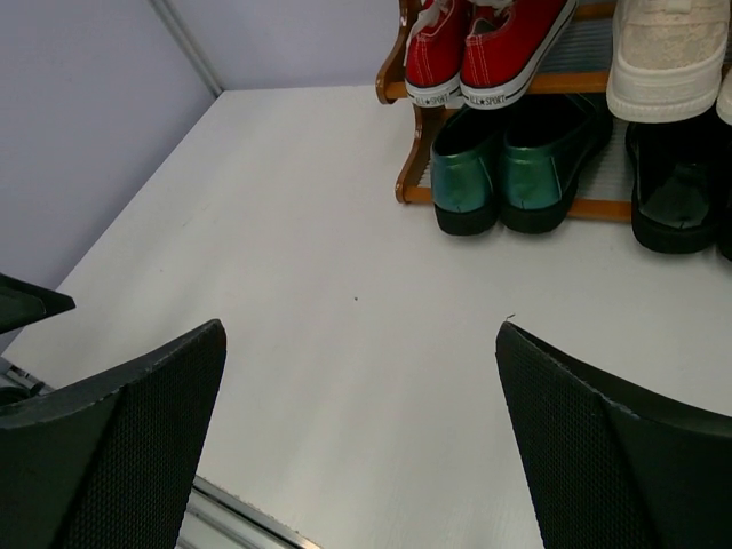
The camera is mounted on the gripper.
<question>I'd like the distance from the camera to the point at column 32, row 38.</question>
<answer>around 741 millimeters</answer>
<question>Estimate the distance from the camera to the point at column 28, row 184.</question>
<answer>around 770 millimeters</answer>
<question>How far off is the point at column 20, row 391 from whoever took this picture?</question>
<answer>around 530 millimeters</answer>
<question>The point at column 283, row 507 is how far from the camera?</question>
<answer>around 450 millimeters</answer>
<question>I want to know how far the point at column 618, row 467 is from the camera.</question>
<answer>around 76 millimeters</answer>
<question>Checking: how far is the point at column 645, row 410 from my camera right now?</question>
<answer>around 76 millimeters</answer>
